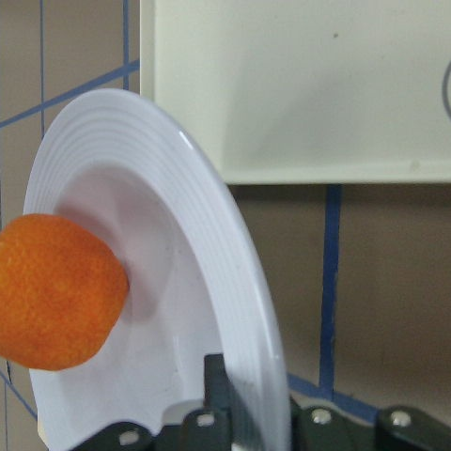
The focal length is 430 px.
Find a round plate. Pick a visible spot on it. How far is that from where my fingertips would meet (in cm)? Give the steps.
Where the fingertips would meet: at (238, 385), depth ≈ 16.0 cm
Round plate: at (118, 168), depth ≈ 17.0 cm
Forward = object depth - fingertip depth = 17.0 - 16.0 = 1.0 cm
Right of the fingertips ≈ -4.6 cm
Down from the fingertips ≈ -8.1 cm
Distance = √(forward² + right² + down²) = √(1.0² + (-4.6)² + (-8.1)²) = 9.4 cm
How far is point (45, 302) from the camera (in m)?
0.203
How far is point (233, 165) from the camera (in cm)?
30.5
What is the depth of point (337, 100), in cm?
23.9
